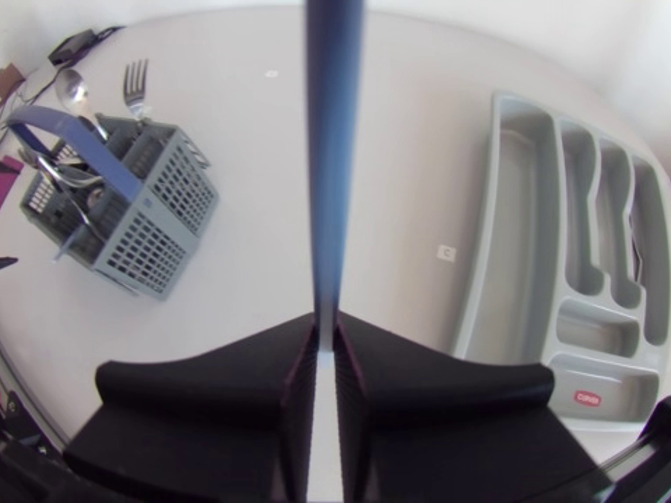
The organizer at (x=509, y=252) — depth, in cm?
30.3 centimeters

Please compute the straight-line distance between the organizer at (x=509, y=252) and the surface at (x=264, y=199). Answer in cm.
27.6 centimeters

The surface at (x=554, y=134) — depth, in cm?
29.1 centimeters

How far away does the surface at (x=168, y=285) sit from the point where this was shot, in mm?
305 millimeters

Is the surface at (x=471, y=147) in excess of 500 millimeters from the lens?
No

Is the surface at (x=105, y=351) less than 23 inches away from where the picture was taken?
Yes

